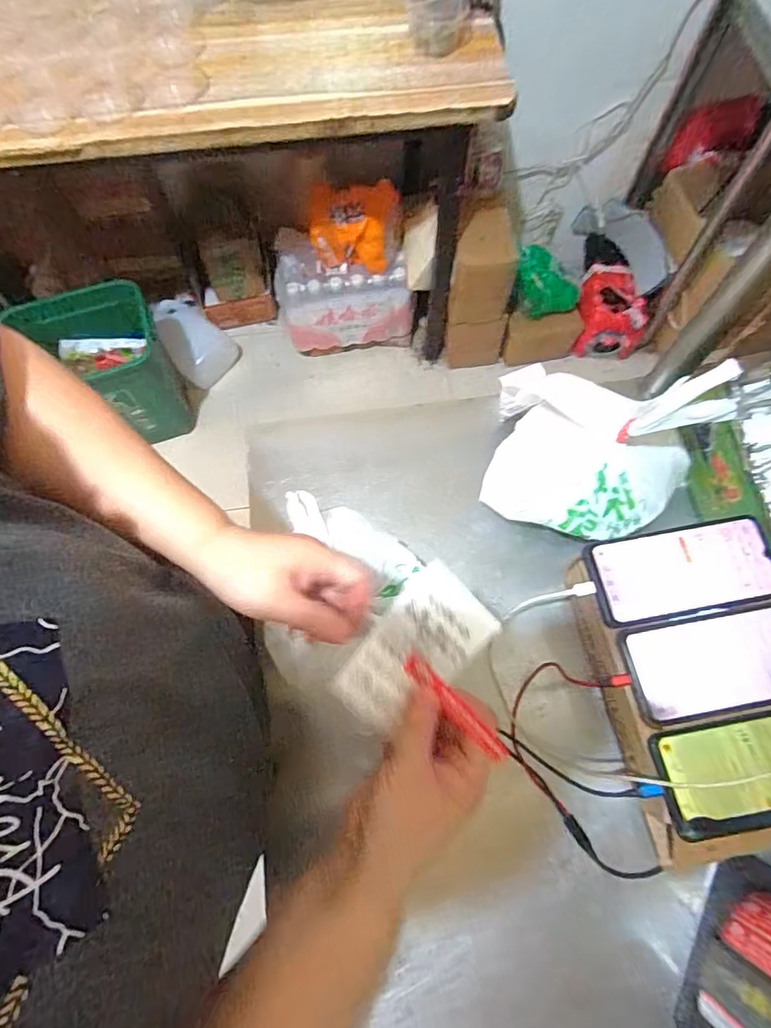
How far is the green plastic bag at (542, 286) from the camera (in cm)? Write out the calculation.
Edges: (535, 244), (535, 319)
True size: about 21.1 cm
Apparent size = 319 - 244 = 75 px
Focal length: about 510 px
Distance from the camera = focal length * true size / apparent size = 510 * 21.1 / 75 = 143.5 cm
